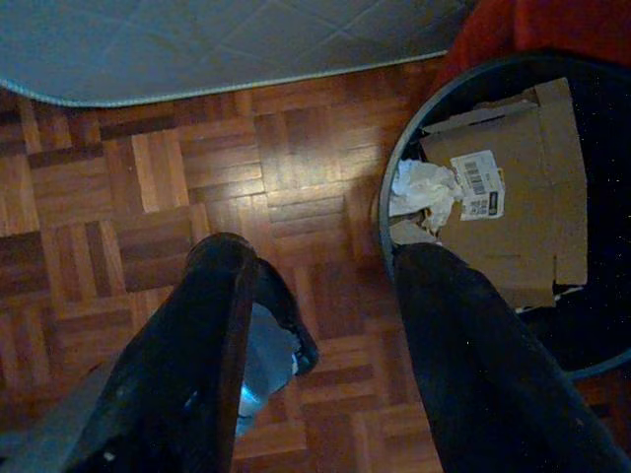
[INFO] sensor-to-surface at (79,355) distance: 25.2 inches
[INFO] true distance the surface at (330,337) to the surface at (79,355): 16.0 inches
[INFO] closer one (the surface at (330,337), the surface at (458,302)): the surface at (458,302)
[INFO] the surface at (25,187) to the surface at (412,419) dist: 28.4 inches
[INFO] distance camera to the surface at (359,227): 24.8 inches
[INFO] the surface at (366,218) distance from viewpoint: 24.7 inches
